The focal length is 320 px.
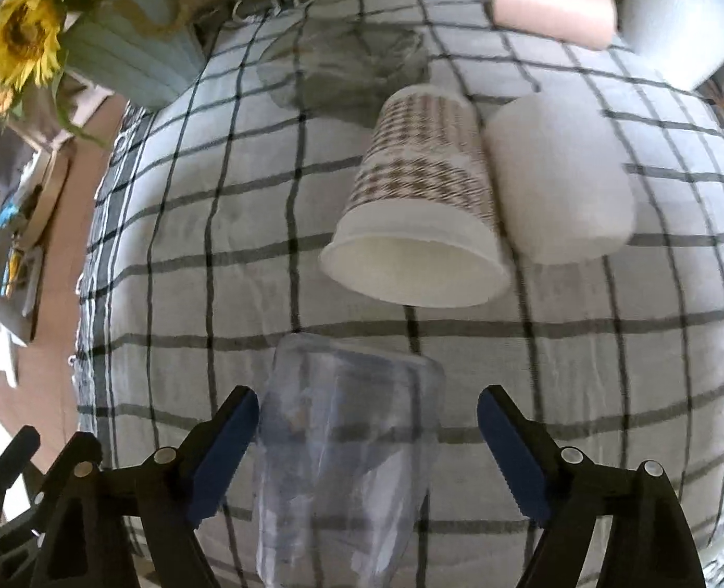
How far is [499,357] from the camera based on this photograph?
14.2cm

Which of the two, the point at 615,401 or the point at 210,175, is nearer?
the point at 615,401

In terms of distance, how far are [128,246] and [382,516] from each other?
0.879 feet

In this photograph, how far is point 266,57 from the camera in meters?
0.158

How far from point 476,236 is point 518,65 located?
0.197 m

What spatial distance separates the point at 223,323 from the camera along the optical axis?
0.582 feet

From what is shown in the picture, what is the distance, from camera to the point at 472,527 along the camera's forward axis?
0.124 m

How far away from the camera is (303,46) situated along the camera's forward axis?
152 millimetres

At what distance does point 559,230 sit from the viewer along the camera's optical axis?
0.344 ft

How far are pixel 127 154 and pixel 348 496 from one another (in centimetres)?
37.3

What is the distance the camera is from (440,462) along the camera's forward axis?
0.137m

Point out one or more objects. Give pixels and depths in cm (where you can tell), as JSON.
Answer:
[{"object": "checked cloth", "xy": [181, 269], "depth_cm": 19.3}, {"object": "pink cup", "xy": [553, 1]}, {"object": "white cup", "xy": [561, 180], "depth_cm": 10.2}, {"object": "white pot", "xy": [686, 14]}, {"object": "patterned paper cup", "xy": [415, 201], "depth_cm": 9.8}, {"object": "clear plastic cup", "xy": [342, 472]}]

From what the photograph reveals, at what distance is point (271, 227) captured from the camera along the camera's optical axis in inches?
7.25

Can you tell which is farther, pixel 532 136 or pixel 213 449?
pixel 532 136

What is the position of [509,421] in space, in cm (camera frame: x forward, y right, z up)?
(8.0, 4.2, -3.6)

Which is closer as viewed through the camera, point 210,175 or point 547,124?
point 547,124

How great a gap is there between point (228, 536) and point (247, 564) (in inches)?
0.91

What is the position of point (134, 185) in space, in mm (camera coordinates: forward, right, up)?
(234, -215, 104)
